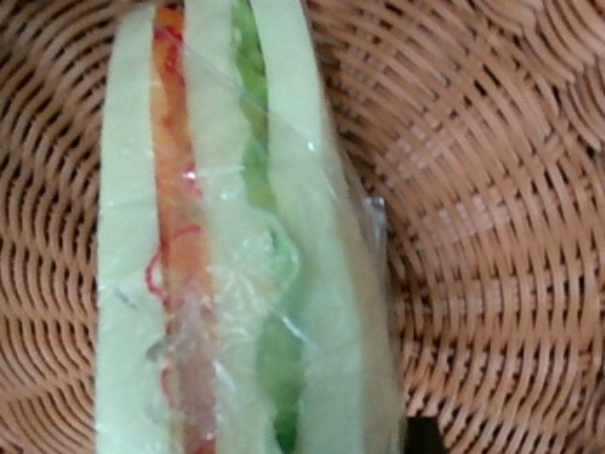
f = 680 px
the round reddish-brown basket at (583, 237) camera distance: 185 millimeters
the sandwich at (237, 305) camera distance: 127 millimeters
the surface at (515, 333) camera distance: 197 millimeters
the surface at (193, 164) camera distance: 136 millimeters
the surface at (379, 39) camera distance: 185 millimeters
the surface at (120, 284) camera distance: 126 millimeters
